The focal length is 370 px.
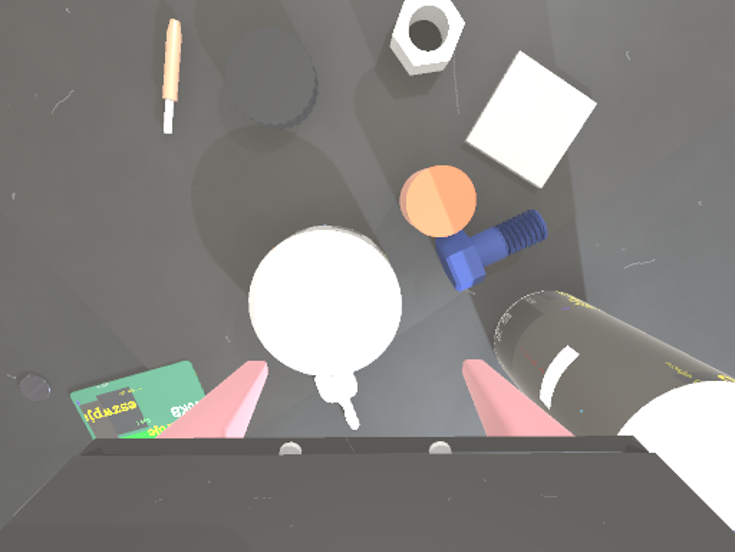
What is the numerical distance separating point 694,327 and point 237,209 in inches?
12.12

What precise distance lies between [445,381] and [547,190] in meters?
0.14

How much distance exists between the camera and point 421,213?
195 mm

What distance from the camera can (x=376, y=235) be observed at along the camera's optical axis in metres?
0.23

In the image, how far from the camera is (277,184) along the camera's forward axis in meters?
0.22

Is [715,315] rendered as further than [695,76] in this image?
Yes

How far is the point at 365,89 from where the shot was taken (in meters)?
0.21

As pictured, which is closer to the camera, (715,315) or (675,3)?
(675,3)

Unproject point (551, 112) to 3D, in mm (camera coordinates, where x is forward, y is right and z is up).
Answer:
(209, 105, 92)

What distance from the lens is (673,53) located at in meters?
0.21

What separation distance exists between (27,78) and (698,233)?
40.6cm

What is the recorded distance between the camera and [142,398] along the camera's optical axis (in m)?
0.25

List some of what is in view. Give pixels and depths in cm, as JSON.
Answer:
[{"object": "nut", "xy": [445, 25], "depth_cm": 19.2}, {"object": "bolt", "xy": [487, 247], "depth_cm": 20.6}, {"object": "plug", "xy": [171, 71], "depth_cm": 19.8}, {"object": "tile", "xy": [530, 120], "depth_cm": 21.0}, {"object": "can", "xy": [325, 301], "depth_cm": 20.1}, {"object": "cylinder", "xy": [438, 200], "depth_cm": 19.4}]

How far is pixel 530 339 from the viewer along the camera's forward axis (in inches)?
7.91

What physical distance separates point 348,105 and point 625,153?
16.6 centimetres

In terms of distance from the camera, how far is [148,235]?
0.23 metres

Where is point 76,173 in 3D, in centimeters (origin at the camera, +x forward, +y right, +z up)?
(21.6, -17.0, 6.0)
